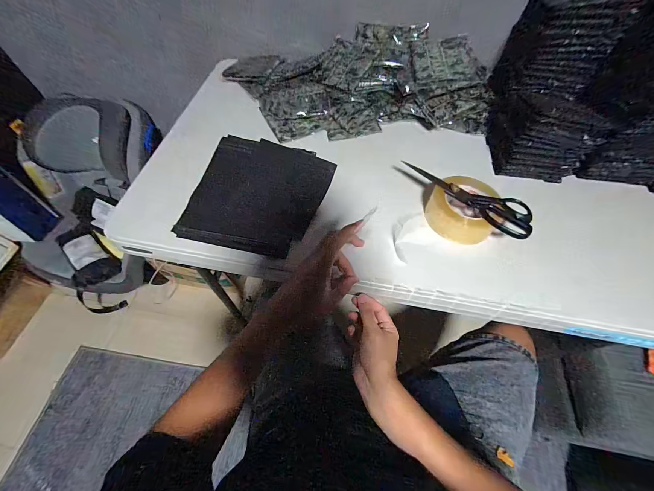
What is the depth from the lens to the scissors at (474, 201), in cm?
48.5
